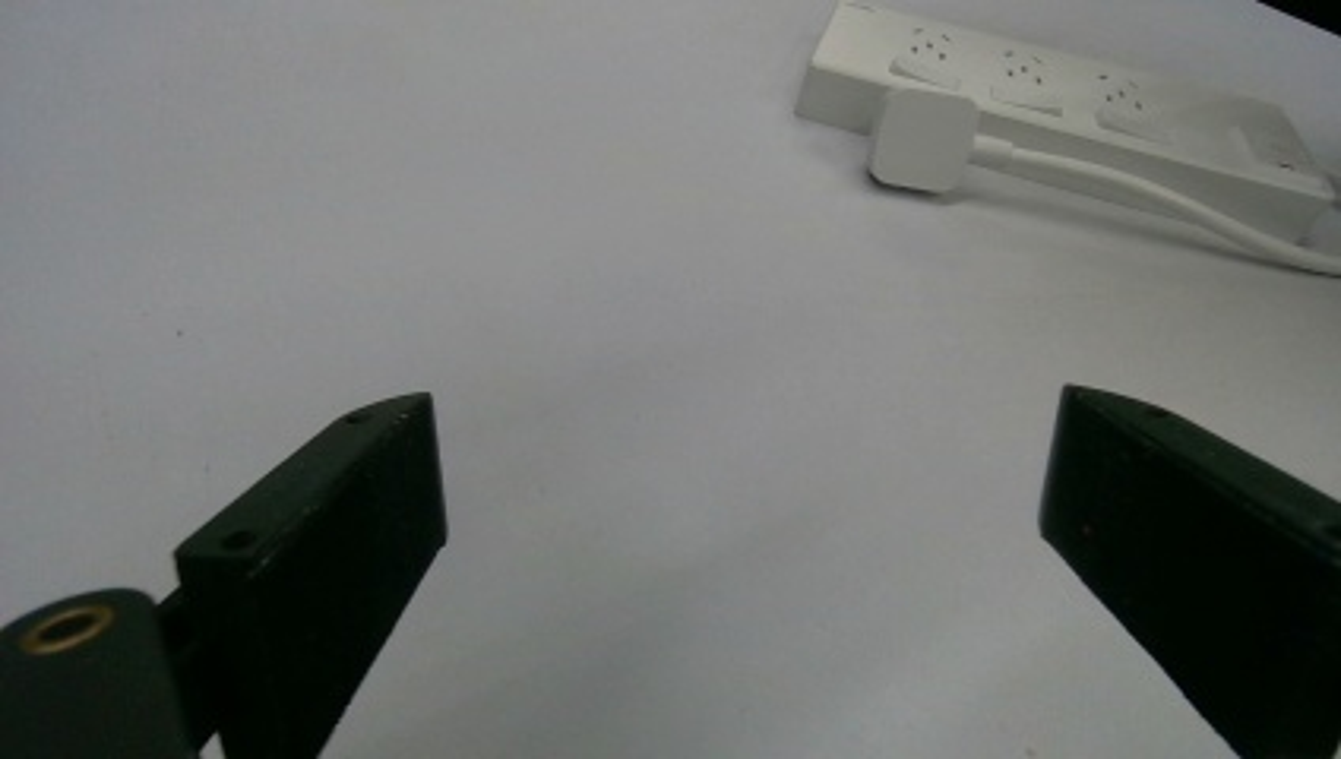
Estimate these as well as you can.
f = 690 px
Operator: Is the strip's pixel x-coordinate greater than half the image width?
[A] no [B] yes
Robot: B
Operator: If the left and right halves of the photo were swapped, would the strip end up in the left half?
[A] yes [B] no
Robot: A
